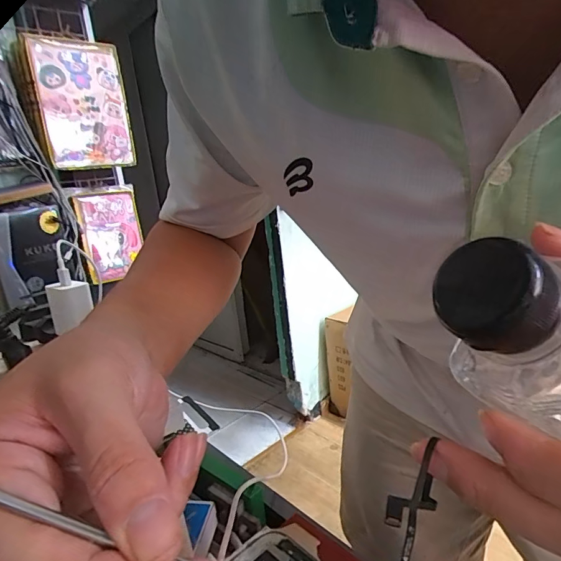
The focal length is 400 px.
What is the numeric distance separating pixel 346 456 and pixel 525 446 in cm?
49.7

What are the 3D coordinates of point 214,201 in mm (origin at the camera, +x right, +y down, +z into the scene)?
(-58, -69, 350)

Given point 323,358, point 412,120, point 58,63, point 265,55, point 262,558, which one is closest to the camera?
point 262,558

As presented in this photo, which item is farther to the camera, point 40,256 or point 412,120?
point 40,256

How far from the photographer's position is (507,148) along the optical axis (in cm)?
18.4

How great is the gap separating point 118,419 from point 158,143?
2.657 metres

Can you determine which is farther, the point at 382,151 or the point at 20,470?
the point at 382,151

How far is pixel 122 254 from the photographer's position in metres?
1.039

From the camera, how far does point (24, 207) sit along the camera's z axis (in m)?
0.868

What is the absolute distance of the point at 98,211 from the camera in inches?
39.71

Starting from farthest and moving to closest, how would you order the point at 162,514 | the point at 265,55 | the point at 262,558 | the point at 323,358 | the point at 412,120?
the point at 323,358
the point at 265,55
the point at 412,120
the point at 262,558
the point at 162,514

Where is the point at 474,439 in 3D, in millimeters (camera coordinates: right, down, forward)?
(189, 155, 392)

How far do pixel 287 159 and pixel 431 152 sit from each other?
3.57 inches

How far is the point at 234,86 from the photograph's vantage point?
256 mm

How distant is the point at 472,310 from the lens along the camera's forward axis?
0.105 meters

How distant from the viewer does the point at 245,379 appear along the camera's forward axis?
2350 mm

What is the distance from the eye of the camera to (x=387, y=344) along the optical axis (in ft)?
1.525

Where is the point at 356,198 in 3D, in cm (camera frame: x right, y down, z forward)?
(4.7, -5.1, 25.0)

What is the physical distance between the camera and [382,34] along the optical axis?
172 mm

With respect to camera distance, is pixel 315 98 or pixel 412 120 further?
pixel 315 98

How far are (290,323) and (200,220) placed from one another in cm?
130.0

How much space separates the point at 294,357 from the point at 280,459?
0.405 metres

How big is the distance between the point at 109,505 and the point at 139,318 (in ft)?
0.393
